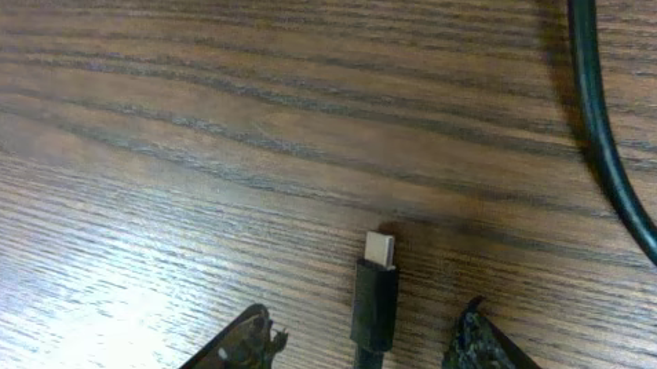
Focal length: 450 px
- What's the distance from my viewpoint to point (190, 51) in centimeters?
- 11.7 centimeters
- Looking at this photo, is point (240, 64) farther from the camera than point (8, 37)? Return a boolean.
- false
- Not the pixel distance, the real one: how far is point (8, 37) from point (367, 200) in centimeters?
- 12.3 centimeters
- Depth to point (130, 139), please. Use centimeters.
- 12.9 centimeters
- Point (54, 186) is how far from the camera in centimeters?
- 14.2 centimeters
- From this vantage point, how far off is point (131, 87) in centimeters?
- 12.6 centimeters
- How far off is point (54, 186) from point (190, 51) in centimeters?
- 6.4 centimeters
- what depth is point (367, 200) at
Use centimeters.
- 10.3 centimeters
